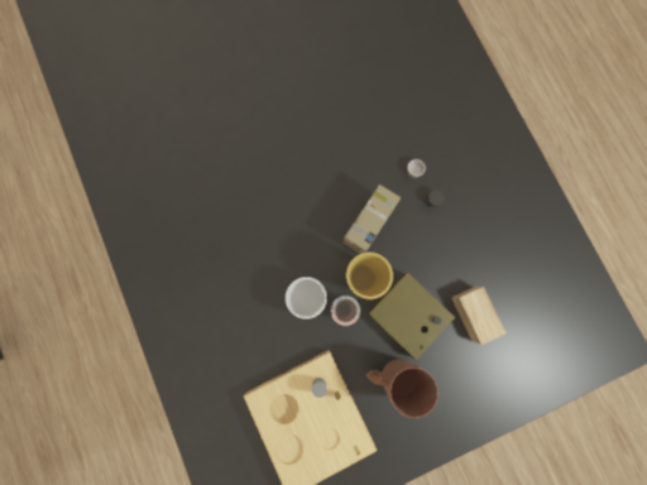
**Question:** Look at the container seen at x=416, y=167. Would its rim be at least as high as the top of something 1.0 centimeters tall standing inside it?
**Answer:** yes

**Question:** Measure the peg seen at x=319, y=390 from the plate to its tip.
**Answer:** 3.3 centimeters

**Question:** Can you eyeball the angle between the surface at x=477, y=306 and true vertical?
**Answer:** 90 degrees

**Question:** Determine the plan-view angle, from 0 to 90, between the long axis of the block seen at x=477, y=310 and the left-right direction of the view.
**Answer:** 67 degrees

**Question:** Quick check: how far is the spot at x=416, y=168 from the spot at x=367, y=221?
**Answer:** 17.2 centimeters

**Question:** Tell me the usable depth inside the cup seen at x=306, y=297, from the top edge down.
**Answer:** 5.1 centimeters

